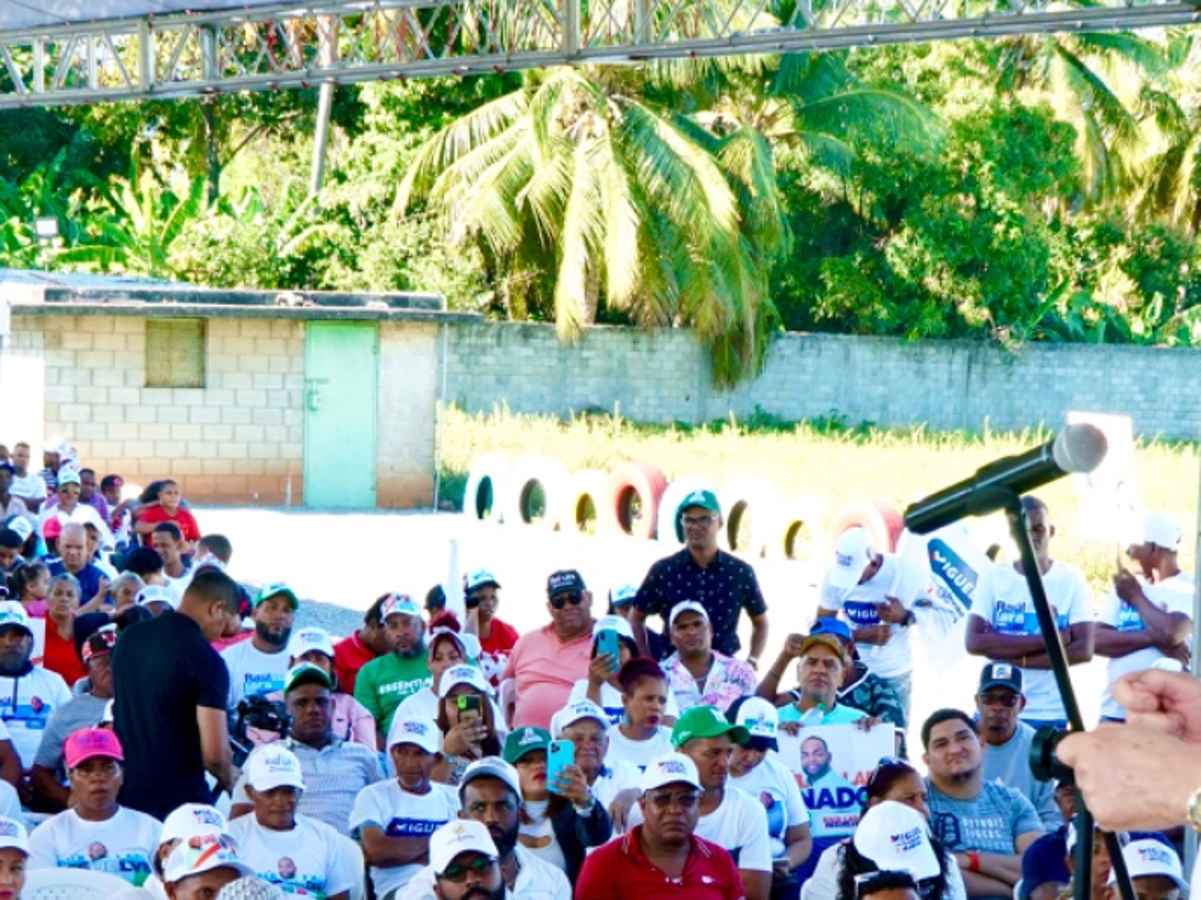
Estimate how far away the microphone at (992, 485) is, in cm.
287.9
